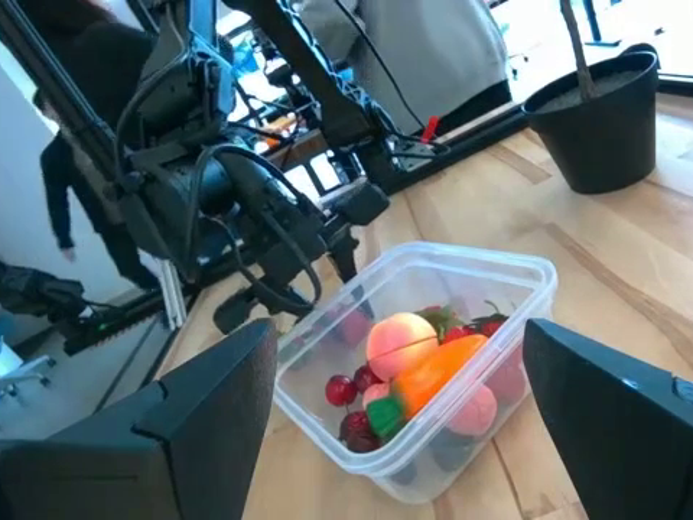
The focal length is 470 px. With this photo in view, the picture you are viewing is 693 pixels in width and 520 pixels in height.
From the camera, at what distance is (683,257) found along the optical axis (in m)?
0.33

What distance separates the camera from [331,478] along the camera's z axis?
318 mm

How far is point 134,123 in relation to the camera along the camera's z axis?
13.80 inches

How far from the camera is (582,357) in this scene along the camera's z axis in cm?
8.2

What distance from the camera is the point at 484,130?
0.74m

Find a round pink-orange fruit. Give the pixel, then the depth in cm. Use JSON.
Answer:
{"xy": [403, 335], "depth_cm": 31.7}

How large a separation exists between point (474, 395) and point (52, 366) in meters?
4.23

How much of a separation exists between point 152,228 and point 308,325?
134 mm

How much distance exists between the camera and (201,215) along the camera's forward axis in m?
0.35

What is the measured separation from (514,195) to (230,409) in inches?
20.54

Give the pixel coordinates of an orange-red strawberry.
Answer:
(488, 327)

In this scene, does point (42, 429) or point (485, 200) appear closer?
point (485, 200)

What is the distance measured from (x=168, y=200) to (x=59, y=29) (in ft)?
1.85

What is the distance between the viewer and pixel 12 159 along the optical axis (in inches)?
141.93

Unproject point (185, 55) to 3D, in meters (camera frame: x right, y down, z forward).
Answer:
(-0.122, -0.156, 0.362)

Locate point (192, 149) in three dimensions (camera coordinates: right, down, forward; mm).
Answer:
(-115, -83, 357)

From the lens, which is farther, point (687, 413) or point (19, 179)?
point (19, 179)

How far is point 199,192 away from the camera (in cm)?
34.3

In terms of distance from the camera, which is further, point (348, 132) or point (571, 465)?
point (348, 132)
